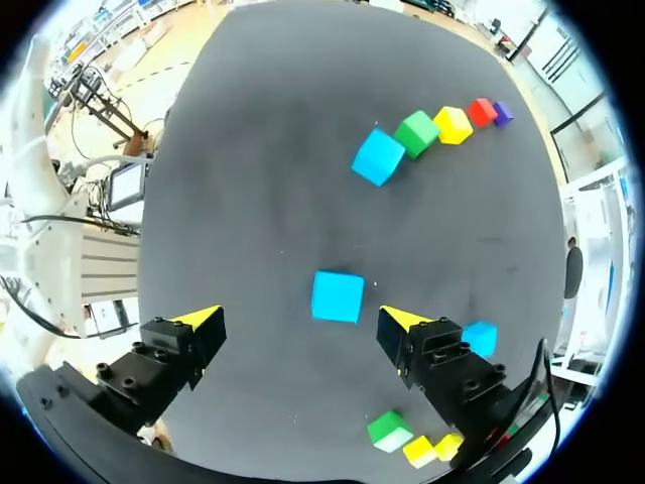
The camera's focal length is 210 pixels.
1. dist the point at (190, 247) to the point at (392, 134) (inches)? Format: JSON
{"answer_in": 8}
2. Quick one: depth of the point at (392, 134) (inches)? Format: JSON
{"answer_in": 7}
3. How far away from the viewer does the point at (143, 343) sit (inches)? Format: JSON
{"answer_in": 2}
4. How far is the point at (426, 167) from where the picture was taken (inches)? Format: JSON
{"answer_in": 7}
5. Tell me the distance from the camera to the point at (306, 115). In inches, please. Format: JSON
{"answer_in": 7}
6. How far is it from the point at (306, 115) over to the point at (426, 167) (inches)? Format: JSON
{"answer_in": 5}
